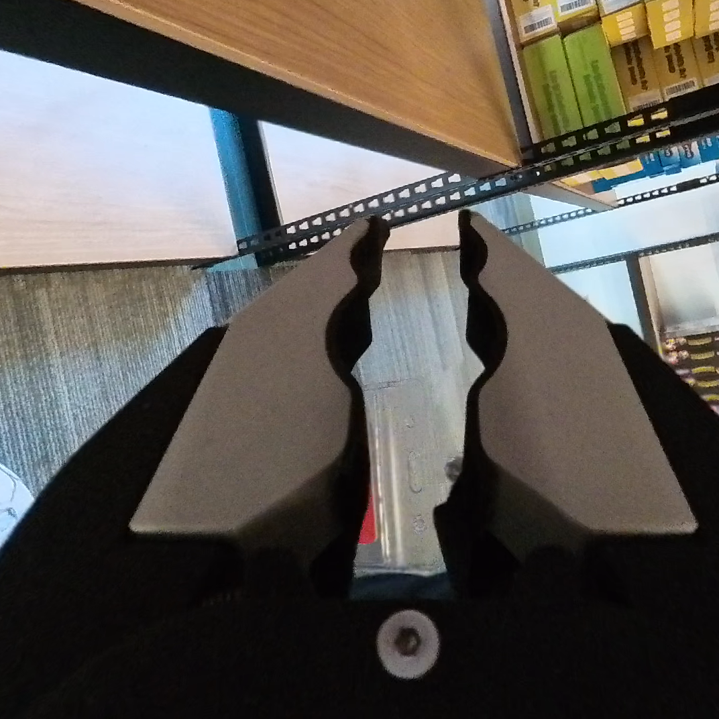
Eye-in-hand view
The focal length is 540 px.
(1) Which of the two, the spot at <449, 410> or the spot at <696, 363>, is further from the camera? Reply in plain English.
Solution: My answer is the spot at <696, 363>.
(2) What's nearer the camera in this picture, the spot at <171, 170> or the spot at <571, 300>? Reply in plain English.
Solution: The spot at <571, 300> is closer to the camera.
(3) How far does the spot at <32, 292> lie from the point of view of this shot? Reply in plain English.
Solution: The camera is 0.854 m from the spot at <32, 292>.
